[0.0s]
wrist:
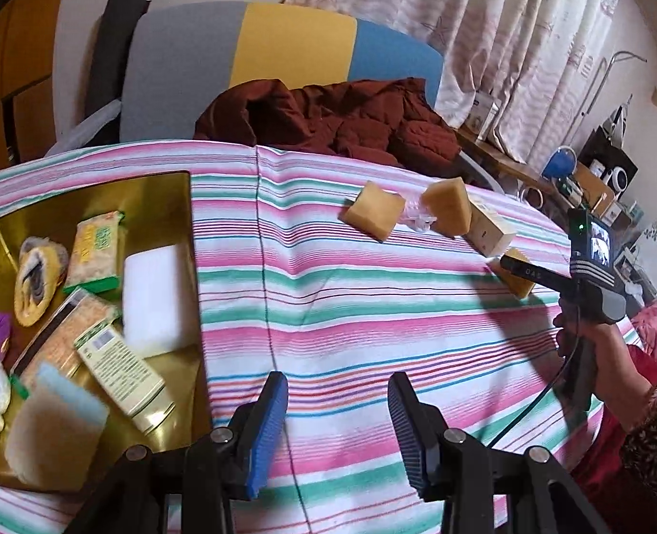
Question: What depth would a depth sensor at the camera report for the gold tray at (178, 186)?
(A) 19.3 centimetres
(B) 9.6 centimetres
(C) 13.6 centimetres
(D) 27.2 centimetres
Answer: (D) 27.2 centimetres

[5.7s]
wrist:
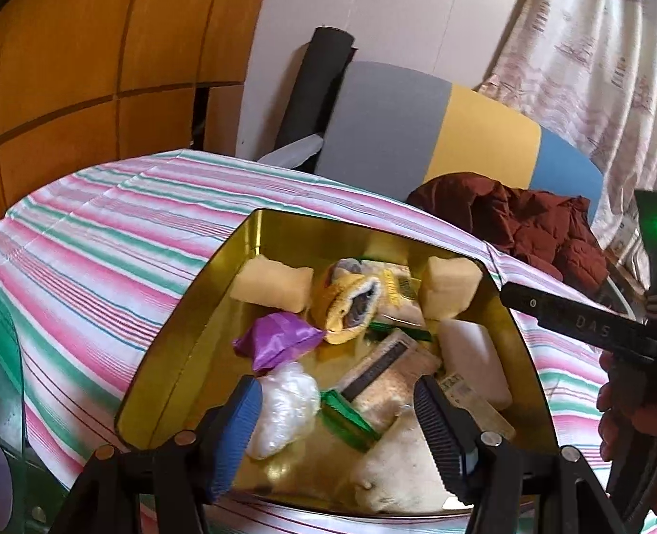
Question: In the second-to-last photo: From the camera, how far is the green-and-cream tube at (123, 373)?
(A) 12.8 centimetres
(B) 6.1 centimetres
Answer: (A) 12.8 centimetres

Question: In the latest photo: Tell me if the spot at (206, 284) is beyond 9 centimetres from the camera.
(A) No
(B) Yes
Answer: (B) Yes

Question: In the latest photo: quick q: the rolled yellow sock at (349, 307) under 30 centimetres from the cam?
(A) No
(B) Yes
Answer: (B) Yes

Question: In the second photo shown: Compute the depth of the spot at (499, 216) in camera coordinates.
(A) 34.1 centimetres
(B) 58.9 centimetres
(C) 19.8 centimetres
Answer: (B) 58.9 centimetres

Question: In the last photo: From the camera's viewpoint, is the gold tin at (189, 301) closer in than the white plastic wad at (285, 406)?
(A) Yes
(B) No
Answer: (B) No

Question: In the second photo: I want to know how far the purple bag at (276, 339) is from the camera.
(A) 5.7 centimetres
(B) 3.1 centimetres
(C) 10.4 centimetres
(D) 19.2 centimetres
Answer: (D) 19.2 centimetres

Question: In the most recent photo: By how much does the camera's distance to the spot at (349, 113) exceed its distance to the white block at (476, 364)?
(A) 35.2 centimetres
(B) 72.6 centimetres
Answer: (B) 72.6 centimetres

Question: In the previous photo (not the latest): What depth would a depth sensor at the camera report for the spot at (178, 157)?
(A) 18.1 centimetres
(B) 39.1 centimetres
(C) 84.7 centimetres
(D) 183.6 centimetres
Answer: (B) 39.1 centimetres

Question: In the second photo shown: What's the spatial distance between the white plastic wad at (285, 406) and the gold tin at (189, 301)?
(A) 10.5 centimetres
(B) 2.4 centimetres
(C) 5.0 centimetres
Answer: (A) 10.5 centimetres

